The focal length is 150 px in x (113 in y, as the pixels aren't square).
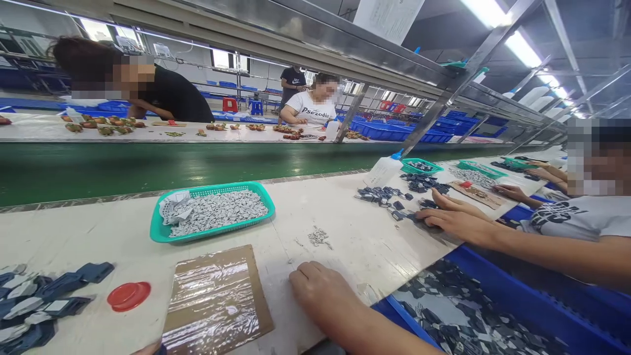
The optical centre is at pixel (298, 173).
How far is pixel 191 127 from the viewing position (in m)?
0.89

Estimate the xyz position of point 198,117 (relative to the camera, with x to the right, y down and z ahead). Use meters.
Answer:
(-0.681, -0.508, 1.050)

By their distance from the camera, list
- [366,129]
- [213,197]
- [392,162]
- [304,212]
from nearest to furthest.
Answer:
[213,197] → [304,212] → [392,162] → [366,129]

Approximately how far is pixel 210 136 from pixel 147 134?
0.855 feet

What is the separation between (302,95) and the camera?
4.362 feet

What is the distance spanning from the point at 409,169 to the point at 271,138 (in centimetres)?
78.3

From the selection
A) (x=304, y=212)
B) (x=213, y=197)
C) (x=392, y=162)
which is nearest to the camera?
(x=213, y=197)

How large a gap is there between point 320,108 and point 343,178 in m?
1.12

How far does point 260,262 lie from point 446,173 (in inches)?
45.32

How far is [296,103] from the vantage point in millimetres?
1340

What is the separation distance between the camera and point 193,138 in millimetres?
768

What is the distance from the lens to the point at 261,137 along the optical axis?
0.94 metres

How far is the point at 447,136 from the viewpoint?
1934 millimetres

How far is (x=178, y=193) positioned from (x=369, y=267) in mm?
456

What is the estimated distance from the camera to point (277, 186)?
0.50 meters

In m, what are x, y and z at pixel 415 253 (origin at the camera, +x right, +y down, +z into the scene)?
(0.274, 0.250, 0.361)

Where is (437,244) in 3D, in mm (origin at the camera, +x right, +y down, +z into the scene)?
(362, 247, 401)

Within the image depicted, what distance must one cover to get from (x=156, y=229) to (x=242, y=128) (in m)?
0.95

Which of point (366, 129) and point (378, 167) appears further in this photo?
point (366, 129)

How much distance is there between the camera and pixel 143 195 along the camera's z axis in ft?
1.27

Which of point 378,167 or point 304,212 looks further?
point 378,167

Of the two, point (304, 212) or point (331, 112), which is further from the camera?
point (331, 112)

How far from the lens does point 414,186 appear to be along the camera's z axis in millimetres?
644
